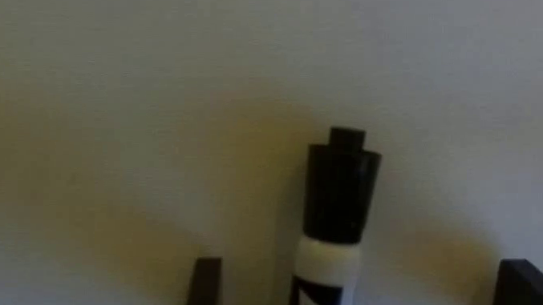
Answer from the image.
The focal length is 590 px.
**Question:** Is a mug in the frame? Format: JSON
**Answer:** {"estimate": false}

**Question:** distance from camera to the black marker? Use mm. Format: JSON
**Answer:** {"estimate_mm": 145}

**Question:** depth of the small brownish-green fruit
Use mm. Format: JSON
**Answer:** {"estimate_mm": null}

